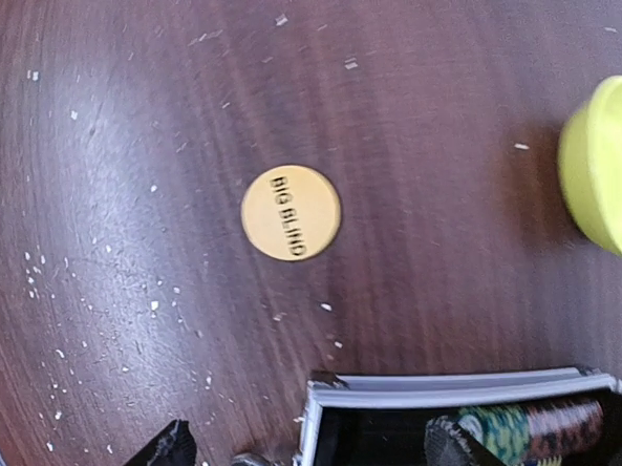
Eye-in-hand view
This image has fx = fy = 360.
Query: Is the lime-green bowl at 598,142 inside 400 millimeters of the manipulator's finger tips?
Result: Yes
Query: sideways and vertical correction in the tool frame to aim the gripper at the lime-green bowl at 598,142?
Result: Right: 146 millimeters; up: 84 millimeters
